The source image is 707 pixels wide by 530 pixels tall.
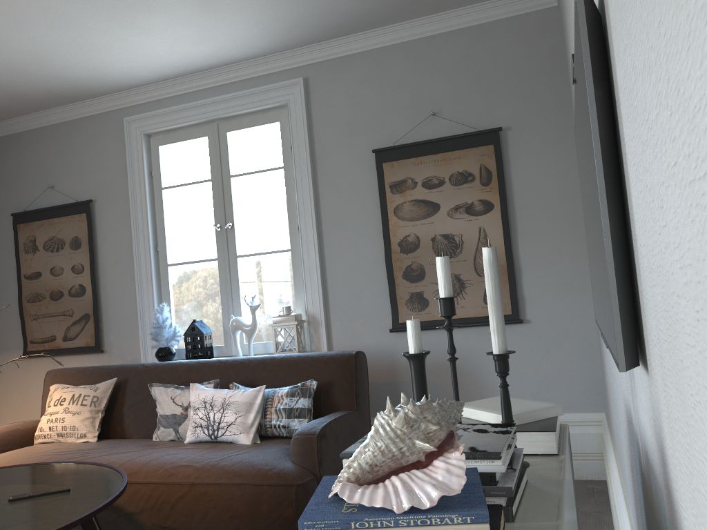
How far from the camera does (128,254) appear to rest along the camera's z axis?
4.46 m

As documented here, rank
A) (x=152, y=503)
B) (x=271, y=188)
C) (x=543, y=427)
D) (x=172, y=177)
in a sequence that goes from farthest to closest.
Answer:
(x=172, y=177)
(x=271, y=188)
(x=152, y=503)
(x=543, y=427)

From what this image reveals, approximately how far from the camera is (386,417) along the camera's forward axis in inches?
34.0

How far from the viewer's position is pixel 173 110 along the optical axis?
431 centimetres

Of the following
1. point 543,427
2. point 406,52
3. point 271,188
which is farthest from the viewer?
point 271,188

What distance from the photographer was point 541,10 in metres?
3.51

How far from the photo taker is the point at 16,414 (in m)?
4.78

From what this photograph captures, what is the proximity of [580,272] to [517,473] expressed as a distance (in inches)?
103

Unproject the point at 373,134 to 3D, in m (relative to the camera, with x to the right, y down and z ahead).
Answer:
(0.13, -0.80, 3.84)

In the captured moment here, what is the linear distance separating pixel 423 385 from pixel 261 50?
10.5ft

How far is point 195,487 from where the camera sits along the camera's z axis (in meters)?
2.68

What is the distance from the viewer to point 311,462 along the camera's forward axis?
2669 millimetres

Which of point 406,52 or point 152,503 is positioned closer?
point 152,503

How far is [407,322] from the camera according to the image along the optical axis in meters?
1.29

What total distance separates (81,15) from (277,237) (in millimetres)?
1706

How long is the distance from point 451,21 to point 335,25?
0.69m

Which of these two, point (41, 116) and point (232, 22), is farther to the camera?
point (41, 116)

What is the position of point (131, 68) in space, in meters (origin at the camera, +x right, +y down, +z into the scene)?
(-1.46, -1.27, 4.03)

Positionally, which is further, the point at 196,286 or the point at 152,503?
the point at 196,286

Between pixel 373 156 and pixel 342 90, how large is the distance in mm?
483

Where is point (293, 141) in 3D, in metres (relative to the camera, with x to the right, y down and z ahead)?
(-0.40, -0.78, 4.02)

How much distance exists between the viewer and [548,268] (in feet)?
11.4

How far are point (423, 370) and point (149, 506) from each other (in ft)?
6.54
